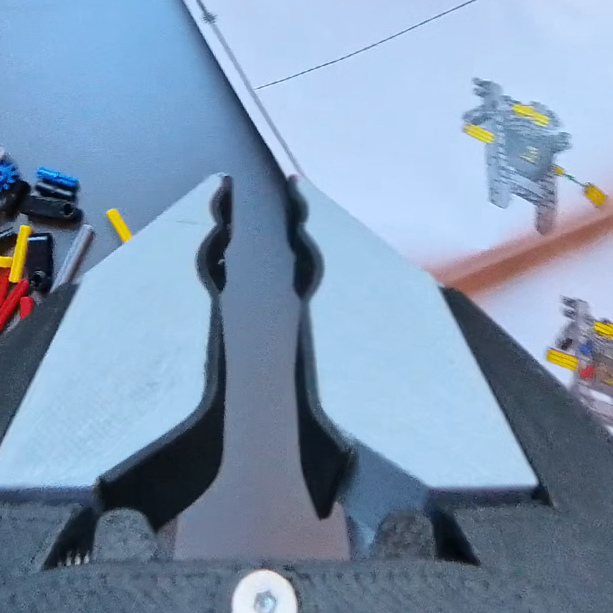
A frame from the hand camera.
the surface at (563, 177) depth:
0.203 m.
distance from camera to the open instruction booklet seen at (455, 41):
0.211 m.
depth reading for the surface at (22, 388):
0.075 m.
